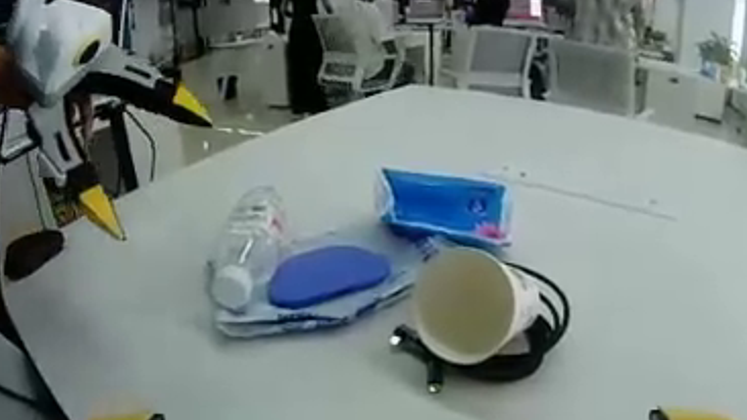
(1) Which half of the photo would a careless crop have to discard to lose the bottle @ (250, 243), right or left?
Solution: Left
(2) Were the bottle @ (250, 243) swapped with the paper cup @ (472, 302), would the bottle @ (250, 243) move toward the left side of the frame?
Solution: No
